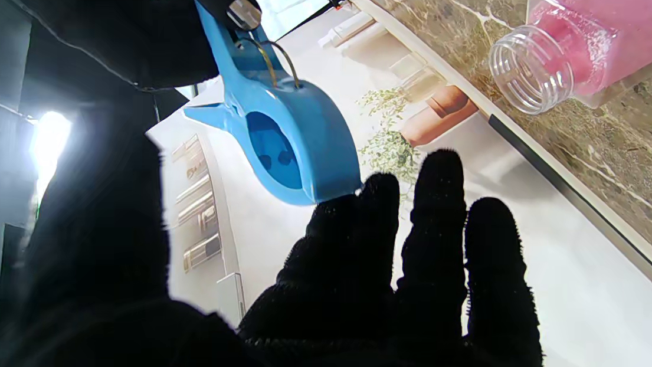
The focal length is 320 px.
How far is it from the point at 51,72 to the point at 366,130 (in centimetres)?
340.9

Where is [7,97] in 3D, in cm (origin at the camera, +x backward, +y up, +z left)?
(-240.0, 65.6, 242.0)

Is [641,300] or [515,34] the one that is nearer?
[515,34]

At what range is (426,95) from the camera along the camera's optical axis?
742 mm

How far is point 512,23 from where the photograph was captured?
14.53 inches

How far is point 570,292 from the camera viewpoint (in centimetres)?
47.7

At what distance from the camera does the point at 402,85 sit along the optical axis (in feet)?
2.594

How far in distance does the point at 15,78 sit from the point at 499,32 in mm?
3513

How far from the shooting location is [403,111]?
2.462ft

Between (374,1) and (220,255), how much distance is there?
0.726 m

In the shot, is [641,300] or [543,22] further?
[641,300]

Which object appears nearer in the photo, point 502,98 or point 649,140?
point 649,140

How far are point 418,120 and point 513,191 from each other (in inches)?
9.81

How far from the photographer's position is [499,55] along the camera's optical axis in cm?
18.7

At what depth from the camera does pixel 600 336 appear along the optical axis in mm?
439

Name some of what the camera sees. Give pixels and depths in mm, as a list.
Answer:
- bottle (587,33): 153 mm

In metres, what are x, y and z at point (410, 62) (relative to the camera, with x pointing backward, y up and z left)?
(-0.811, 0.305, -0.215)

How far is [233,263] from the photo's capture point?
71.9 centimetres
